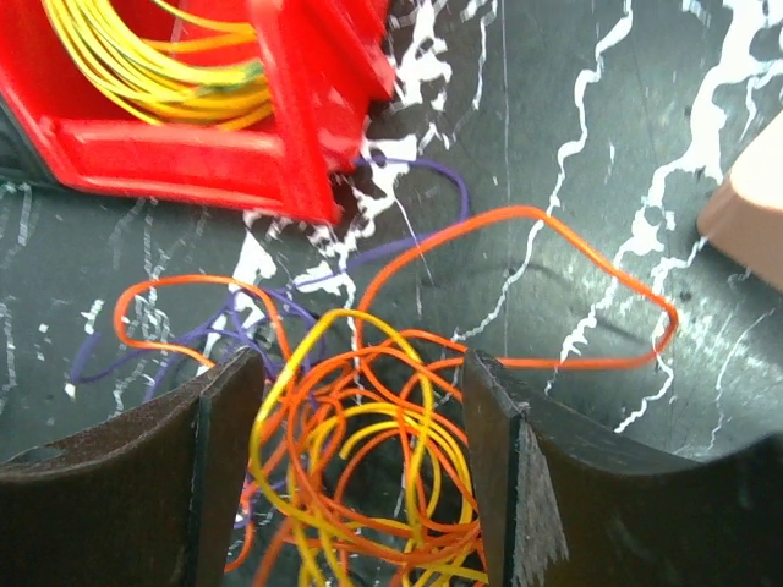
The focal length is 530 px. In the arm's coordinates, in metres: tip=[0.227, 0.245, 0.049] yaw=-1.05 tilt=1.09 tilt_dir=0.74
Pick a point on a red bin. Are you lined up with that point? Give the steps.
Red bin: pixel (257, 168)
Where the gripper would land if it went straight down: (399, 366)
Offset right in the picture ~ -0.031 m
Offset up in the picture ~ 0.059 m
Picture right, in the arm's axes = (cos(yaw), sin(yaw)) = (cos(-1.05), sin(-1.05)) = (0.498, -0.867)
Picture up, in the arm's axes = (-sin(yaw), cos(yaw)) = (0.867, 0.498)
Move = offset right * picture right + offset up * picture up = -0.031 * (0.498, -0.867) + 0.059 * (0.867, 0.498) = (0.036, 0.056) m
New position = tip + move = (0.227, 0.245) + (0.036, 0.056) = (0.263, 0.301) m
Length of the move = sqrt(0.036**2 + 0.056**2) = 0.067 m
Lined up (within 0.02 m)? 0.067 >= 0.02, so no
